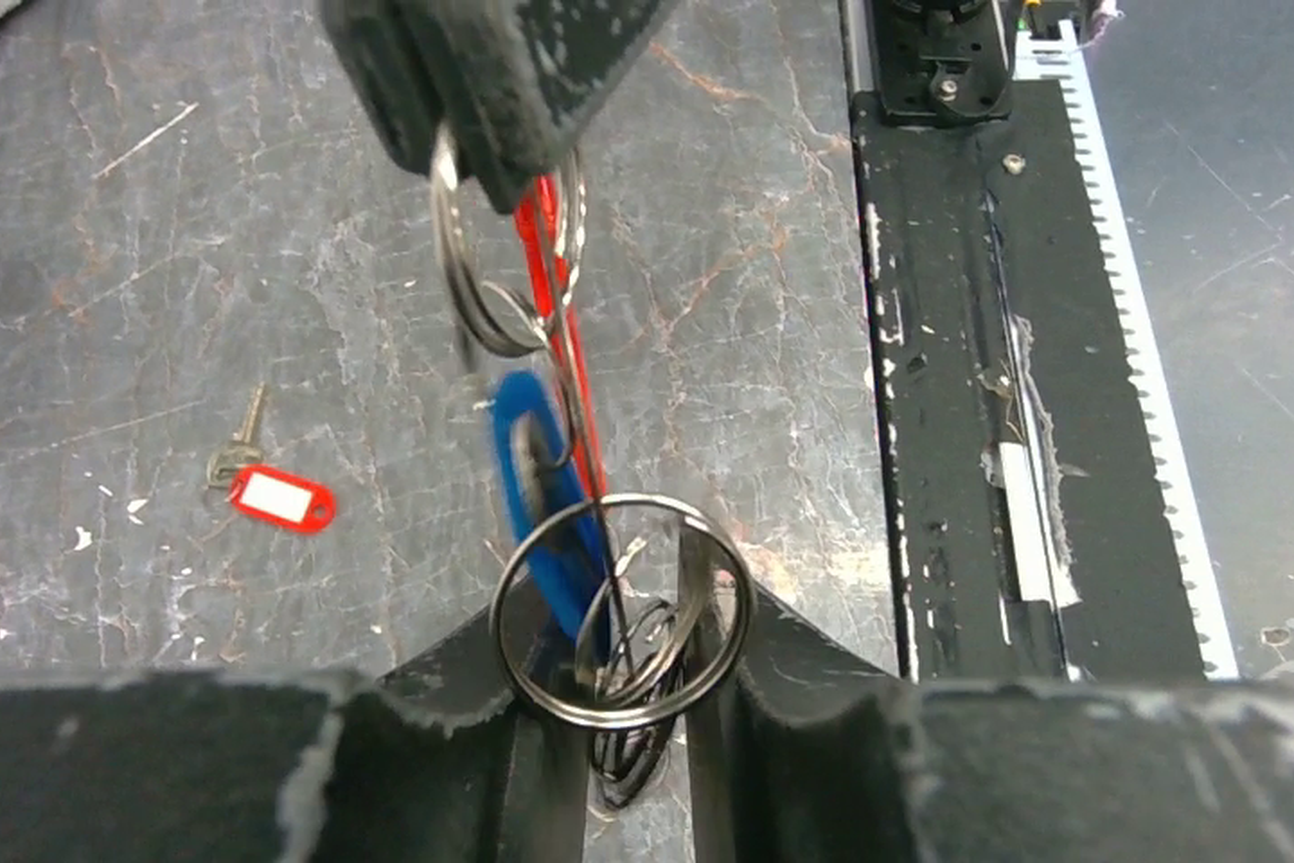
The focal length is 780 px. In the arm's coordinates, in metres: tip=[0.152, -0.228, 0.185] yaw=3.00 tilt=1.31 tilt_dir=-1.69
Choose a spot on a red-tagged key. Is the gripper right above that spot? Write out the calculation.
Red-tagged key: at (283, 498)
Going straight down, the gripper lands at: (636, 531)
Offset right in the image ≈ -0.167 m
Offset up in the image ≈ 0.069 m
Image right, in the arm's axes = (cos(yaw), sin(yaw)) = (cos(3.00), sin(3.00)) = (-0.990, 0.141)
Image up, in the arm's axes = (-sin(yaw), cos(yaw)) = (-0.141, -0.990)
Move = offset right × image right + offset up × image up = -0.167 × (-0.990, 0.141) + 0.069 × (-0.141, -0.990) = (0.156, -0.092) m
Target = tip + move = (0.152, -0.228) + (0.156, -0.092) = (0.308, -0.320) m
Distance to move = √(0.156² + (-0.092)²) = 0.181 m
Lined up (within 0.02 m)? 0.181 ≥ 0.02, so no
